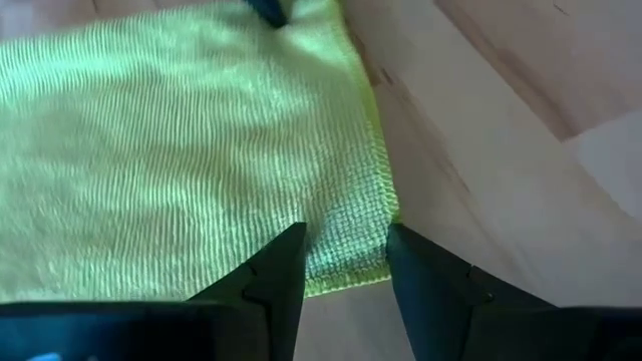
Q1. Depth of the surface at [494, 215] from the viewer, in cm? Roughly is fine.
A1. 11 cm.

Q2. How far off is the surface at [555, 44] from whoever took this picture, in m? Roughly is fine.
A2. 0.13 m.

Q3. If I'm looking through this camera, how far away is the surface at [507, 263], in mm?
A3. 102 mm.

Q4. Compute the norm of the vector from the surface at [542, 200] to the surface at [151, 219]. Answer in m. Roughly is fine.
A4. 0.14 m.

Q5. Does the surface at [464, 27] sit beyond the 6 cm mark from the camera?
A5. Yes.

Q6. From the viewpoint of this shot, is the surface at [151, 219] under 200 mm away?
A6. Yes.

